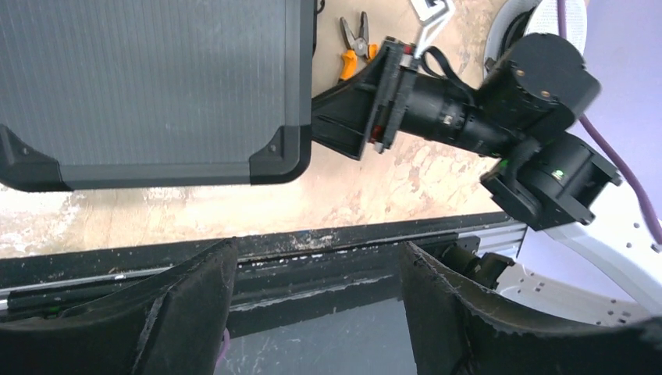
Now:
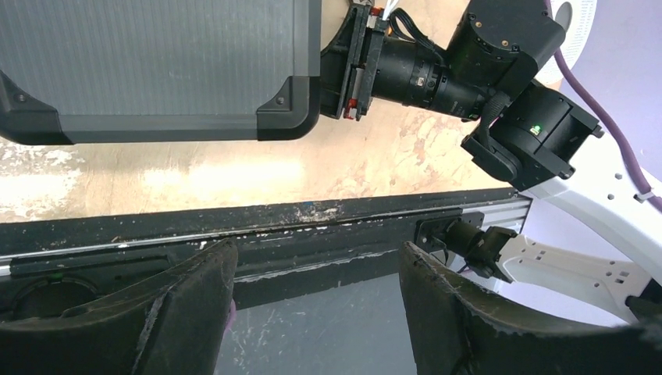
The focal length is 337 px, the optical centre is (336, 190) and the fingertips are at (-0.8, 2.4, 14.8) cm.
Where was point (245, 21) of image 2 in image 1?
[238, 77]
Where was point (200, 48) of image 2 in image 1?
[195, 102]
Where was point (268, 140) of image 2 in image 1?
[261, 184]
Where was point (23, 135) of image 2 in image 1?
[24, 184]
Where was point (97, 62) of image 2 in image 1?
[97, 116]
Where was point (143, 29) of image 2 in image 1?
[141, 86]
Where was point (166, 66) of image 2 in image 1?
[163, 119]
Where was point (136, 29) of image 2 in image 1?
[135, 86]
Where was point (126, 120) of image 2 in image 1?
[123, 169]
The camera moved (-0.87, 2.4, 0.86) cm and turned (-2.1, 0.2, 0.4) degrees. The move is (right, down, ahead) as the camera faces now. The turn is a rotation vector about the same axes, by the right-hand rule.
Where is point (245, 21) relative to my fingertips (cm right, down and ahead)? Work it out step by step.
Same point in image 1: (238, 77)
Lens distortion: small
Corrected for the turn = (238, 77) rotated by (2.1, -0.2, -0.4) degrees = (235, 64)
Disparity in y = 64 - 21 = 43 px
Pixels from centre = 64 - 190 = -126 px
Depth = (focal length * move down - pixels from centre * move ahead) / disparity = (337 * 2.4 - (-126) * 0.86) / 43 = (808.8 - (-108.36)) / 43 = 917.16 / 43 = 21.3 cm
Right of the camera = (x - centre x) * depth / focal length = (245 - 336) * 21.3 / 337 = -5.8 cm
Down from the camera = (y - centre y) * depth / focal length = (21 - 190) * 21.3 / 337 = -10.7 cm
From the fingertips = (right, down, depth) - fingertips = (-5.8, -10.7, 21.3) - (-0.8, 2.4, 14.8) = (-5.0, -13.1, 6.5) cm
Between the fingers? no
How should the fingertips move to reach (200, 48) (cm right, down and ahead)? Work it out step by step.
Same point in image 1: (195, 102)
Lens distortion: small
Corrected for the turn = (195, 102) rotated by (2.1, -0.2, -0.4) degrees = (191, 90)
Disparity in y = 90 - 48 = 42 px
Pixels from centre = 90 - 190 = -100 px
Depth = (focal length * move down - pixels from centre * move ahead) / disparity = (337 * 2.4 - (-100) * 0.86) / 42 = (808.8 - (-86)) / 42 = 894.8 / 42 = 21.3 cm
Right of the camera = (x - centre x) * depth / focal length = (200 - 336) * 21.3 / 337 = -8.6 cm
Down from the camera = (y - centre y) * depth / focal length = (48 - 190) * 21.3 / 337 = -9.0 cm
From the fingertips = (right, down, depth) - fingertips = (-8.6, -9.0, 21.3) - (-0.8, 2.4, 14.8) = (-7.8, -11.4, 6.5) cm
Between the fingers? no
